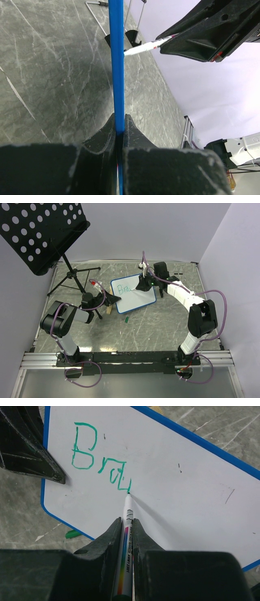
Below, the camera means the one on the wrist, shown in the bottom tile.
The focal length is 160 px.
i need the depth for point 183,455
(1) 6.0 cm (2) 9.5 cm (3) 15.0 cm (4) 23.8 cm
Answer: 3
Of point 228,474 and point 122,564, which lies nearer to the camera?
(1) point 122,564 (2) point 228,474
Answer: 1
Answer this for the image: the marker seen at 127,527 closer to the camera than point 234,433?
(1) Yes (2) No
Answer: 1
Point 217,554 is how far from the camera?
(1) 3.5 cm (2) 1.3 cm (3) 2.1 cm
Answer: 1
